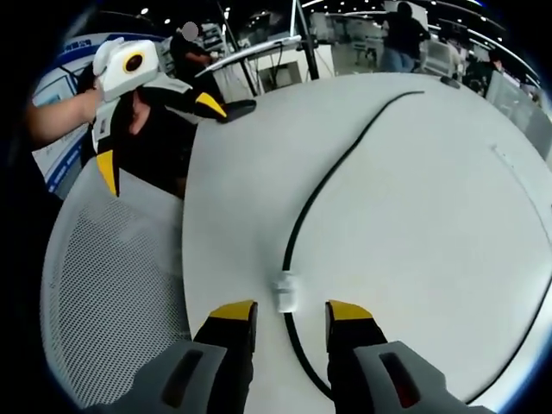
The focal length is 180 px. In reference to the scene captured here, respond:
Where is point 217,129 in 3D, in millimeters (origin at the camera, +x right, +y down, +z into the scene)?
(-147, -187, 356)

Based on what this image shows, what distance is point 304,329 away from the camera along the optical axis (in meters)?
0.122

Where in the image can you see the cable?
(304,357)

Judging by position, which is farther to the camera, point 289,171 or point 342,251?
point 289,171

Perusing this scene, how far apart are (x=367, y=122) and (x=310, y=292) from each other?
0.896 feet

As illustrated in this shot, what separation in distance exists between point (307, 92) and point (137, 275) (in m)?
0.490

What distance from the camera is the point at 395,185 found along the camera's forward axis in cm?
17.6

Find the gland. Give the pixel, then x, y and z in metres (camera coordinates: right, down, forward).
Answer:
(285,292), at (0.001, 0.061, 0.133)

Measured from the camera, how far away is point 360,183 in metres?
0.188

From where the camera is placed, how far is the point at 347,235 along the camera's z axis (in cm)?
15.9

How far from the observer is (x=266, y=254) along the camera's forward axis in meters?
0.168

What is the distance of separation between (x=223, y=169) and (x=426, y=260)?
281 mm

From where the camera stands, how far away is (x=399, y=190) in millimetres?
171

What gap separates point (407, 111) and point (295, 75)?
68.70 inches

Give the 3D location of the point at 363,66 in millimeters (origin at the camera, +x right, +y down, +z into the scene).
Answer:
(1611, -2988, 2531)

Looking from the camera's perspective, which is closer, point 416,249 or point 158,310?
point 416,249

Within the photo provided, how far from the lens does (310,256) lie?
15.7 centimetres

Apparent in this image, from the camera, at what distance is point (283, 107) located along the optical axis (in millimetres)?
344
